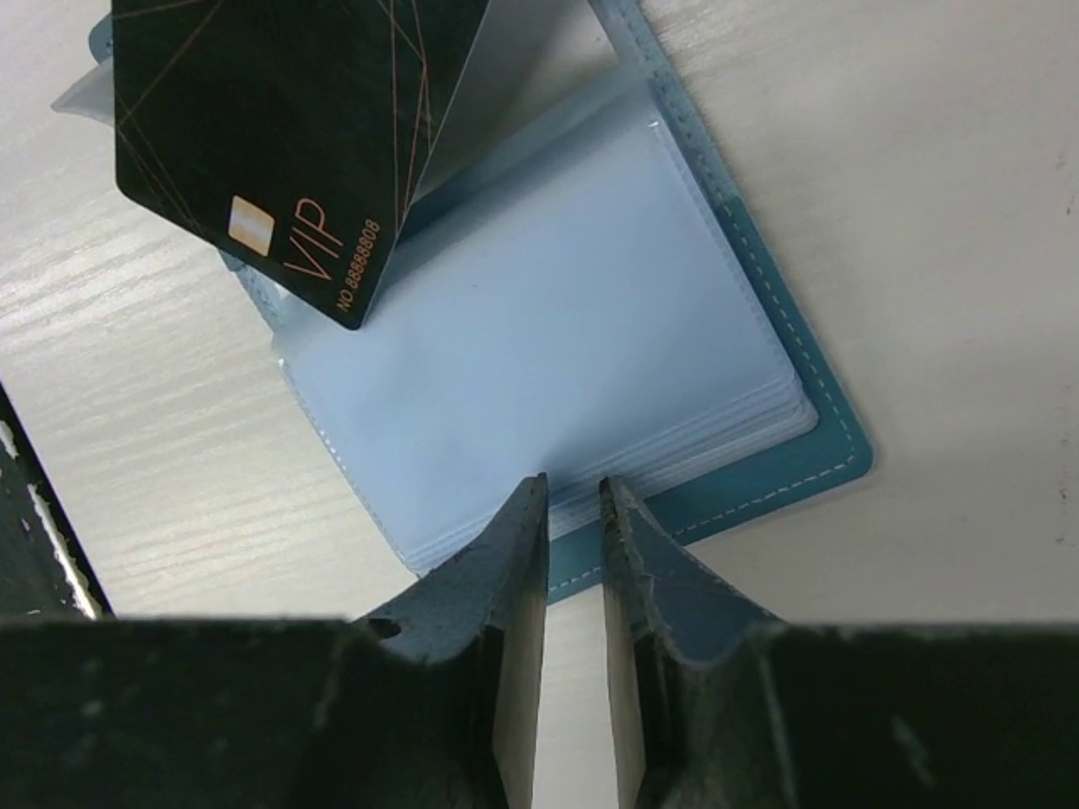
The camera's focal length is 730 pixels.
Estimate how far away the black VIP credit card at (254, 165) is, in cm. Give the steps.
Real size ~ 5.5 cm
Endpoints: (115, 165), (427, 165)
Size in the image = 427 - 115 = 312 px
Distance = focal length * real size / size in the image = 730 * 5.5 / 312 = 12.9 cm
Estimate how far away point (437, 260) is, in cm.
14.4
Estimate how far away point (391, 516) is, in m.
0.161
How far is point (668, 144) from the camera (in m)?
0.130
